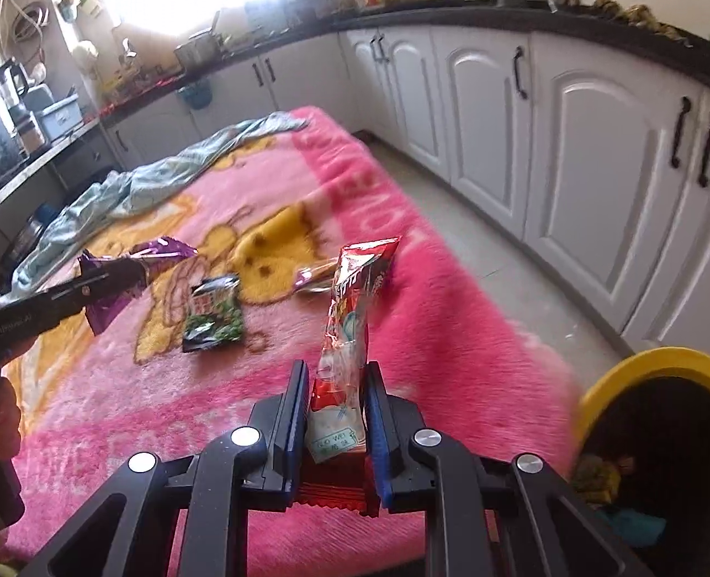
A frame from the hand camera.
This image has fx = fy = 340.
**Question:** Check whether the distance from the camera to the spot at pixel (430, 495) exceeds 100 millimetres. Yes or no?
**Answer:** no

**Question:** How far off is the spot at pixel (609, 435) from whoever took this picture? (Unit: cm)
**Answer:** about 20.6 centimetres

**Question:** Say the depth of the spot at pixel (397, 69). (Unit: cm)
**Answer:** about 110.5 centimetres

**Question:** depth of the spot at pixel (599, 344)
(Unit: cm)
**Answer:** about 72.1 centimetres

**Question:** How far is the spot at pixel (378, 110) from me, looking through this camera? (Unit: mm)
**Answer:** about 1471 millimetres

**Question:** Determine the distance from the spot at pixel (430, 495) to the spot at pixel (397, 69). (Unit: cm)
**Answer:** about 137.8 centimetres

